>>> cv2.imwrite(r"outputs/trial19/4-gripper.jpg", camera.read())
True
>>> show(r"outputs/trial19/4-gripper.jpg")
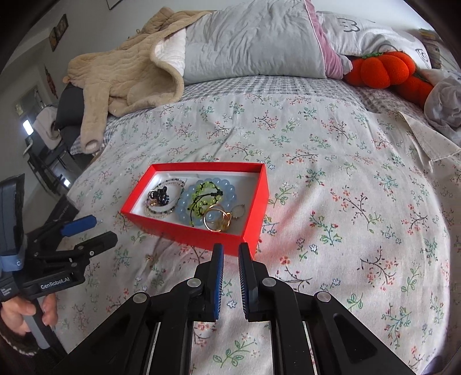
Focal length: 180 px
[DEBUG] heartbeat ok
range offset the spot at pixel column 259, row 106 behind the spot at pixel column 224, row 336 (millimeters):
229
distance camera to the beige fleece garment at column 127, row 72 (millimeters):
647
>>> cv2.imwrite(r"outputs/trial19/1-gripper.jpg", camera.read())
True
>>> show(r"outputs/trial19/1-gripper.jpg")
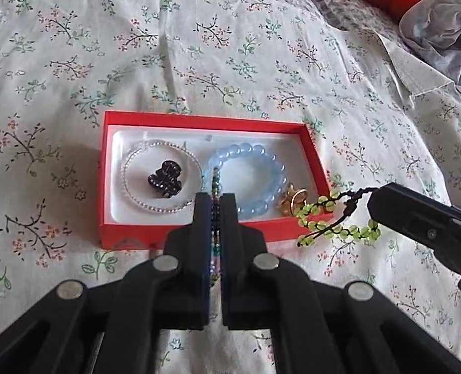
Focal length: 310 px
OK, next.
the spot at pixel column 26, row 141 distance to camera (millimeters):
227
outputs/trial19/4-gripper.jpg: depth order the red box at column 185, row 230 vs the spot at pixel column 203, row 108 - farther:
spot at pixel column 203, row 108
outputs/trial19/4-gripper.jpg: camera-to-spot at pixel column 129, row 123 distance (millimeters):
538
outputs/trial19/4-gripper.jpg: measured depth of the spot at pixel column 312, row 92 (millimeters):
360
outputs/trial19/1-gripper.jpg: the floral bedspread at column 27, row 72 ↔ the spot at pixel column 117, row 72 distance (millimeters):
104
